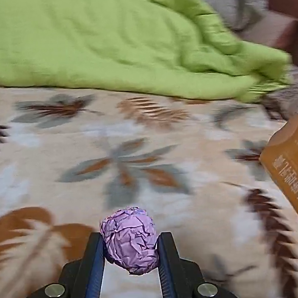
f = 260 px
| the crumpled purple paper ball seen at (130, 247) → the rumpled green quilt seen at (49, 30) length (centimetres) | 55 |
